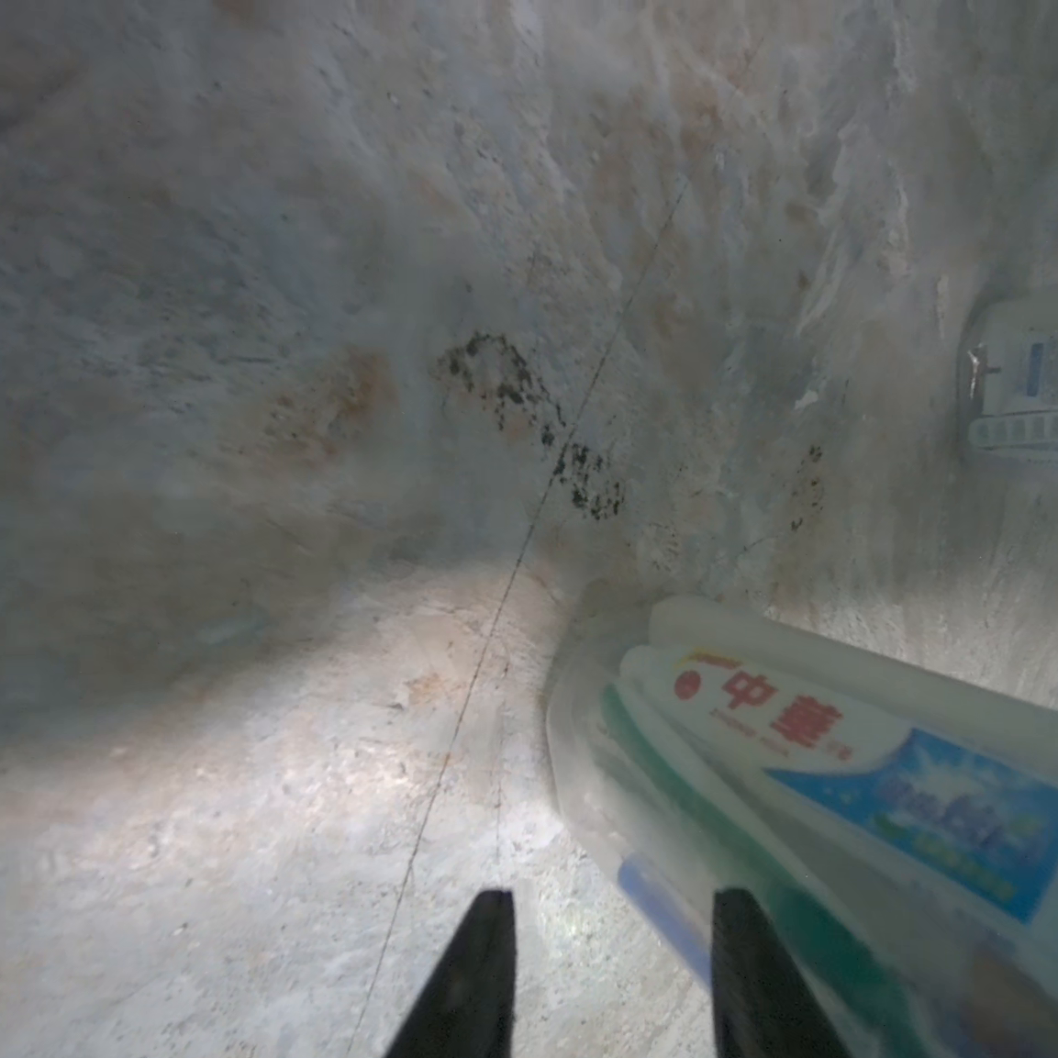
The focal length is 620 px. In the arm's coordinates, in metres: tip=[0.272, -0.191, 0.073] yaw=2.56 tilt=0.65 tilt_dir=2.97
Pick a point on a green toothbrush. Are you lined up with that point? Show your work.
Green toothbrush: at (647, 754)
Where the gripper would land if it went straight down: (451, 731)
Gap right in the picture ≈ 0.027 m
Gap up in the picture ≈ 0.004 m
Picture right, in the arm's axes = (cos(yaw), sin(yaw)) = (cos(2.56), sin(2.56)) = (-0.836, 0.549)
Picture up, in the arm's axes = (-sin(yaw), cos(yaw)) = (-0.549, -0.836)
Move = gap right · picture right + gap up · picture up = 0.027 · (-0.836, 0.549) + 0.004 · (-0.549, -0.836) = (-0.025, 0.011) m
Target = tip + move = (0.272, -0.191) + (-0.025, 0.011) = (0.247, -0.180) m
Distance to move = √((-0.025)² + 0.011²) = 0.027 m
Lined up (within 0.02 m)? 0.027 ≥ 0.02, so no
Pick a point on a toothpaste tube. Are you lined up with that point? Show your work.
Toothpaste tube: at (885, 791)
Where the gripper would land if it went straight down: (451, 731)
Gap right in the picture ≈ 0.041 m
Gap up in the picture ≈ 0.014 m, after correcting for the viewing angle (in raw pixels, the point is below the landing spot)
Picture right, in the arm's axes = (cos(yaw), sin(yaw)) = (cos(2.56), sin(2.56)) = (-0.836, 0.549)
Picture up, in the arm's axes = (-sin(yaw), cos(yaw)) = (-0.549, -0.836)
Move = gap right · picture right + gap up · picture up = 0.041 · (-0.836, 0.549) + 0.014 · (-0.549, -0.836) = (-0.042, 0.011) m
Target = tip + move = (0.272, -0.191) + (-0.042, 0.011) = (0.230, -0.180) m
Distance to move = √((-0.042)² + 0.011²) = 0.043 m
Lined up (within 0.02 m)? 0.043 ≥ 0.02, so no
